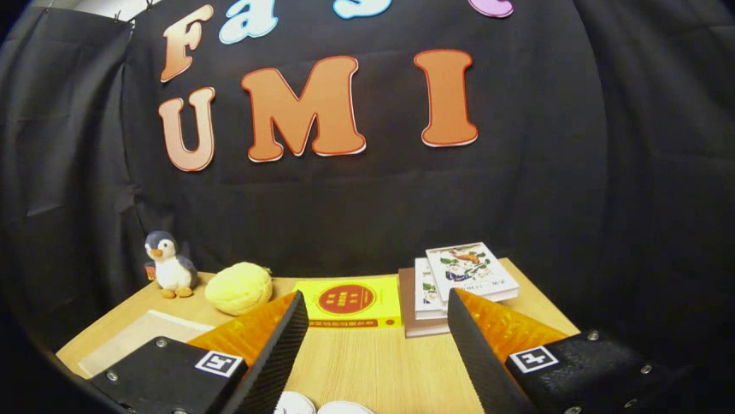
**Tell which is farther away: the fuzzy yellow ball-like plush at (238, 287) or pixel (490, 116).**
pixel (490, 116)

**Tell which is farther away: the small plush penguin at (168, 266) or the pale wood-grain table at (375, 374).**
small plush penguin

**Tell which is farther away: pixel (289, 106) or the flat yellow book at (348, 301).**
pixel (289, 106)

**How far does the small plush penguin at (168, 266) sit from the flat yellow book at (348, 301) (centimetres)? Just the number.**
53.1

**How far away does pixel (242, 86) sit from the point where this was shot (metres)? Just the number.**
0.737

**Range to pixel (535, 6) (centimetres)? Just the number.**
54.3

